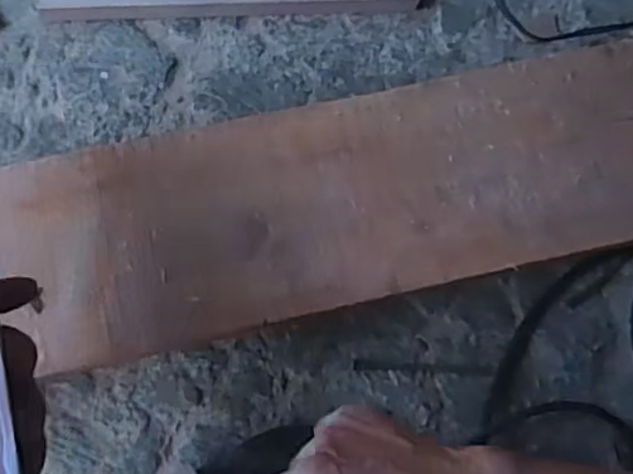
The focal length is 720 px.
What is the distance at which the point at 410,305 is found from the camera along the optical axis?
583mm

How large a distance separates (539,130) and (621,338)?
0.587ft

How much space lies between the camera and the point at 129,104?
58.5 cm

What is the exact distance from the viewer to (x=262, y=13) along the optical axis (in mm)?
620

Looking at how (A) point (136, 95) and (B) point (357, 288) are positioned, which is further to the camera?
(A) point (136, 95)

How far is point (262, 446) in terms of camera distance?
54.4 cm

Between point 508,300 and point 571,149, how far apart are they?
0.416 feet

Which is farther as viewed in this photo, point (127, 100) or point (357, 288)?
point (127, 100)

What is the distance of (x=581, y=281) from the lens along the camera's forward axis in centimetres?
60.8

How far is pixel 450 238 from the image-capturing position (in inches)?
21.02

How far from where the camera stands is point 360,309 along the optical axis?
57.3cm

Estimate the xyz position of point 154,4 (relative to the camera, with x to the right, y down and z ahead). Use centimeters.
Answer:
(-13.9, -19.9, 58.8)

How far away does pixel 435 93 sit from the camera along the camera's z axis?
0.56 meters

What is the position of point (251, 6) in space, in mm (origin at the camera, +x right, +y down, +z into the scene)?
(-58, -204, 618)

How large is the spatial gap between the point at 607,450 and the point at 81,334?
0.40 meters

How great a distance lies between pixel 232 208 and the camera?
1.680 ft

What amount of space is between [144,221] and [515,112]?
291 millimetres

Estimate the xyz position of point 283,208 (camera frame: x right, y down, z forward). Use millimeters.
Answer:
(-26, -22, 521)

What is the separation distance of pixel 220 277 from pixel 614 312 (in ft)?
1.05

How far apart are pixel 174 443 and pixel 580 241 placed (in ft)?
1.09
